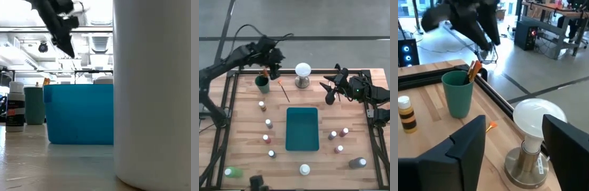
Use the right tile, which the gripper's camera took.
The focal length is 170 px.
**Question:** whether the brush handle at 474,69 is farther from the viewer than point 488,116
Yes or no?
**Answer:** no

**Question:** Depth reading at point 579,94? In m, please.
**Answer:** Estimated at 2.33 m.

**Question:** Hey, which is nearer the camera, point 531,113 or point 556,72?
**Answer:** Point 531,113, it seems.

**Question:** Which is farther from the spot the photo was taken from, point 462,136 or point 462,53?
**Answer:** The farther one is point 462,53.

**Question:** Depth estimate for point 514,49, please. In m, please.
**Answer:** Point 514,49 sits about 3.62 m away.

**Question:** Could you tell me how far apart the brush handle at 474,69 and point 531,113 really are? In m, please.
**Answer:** That's roughly 0.23 m.

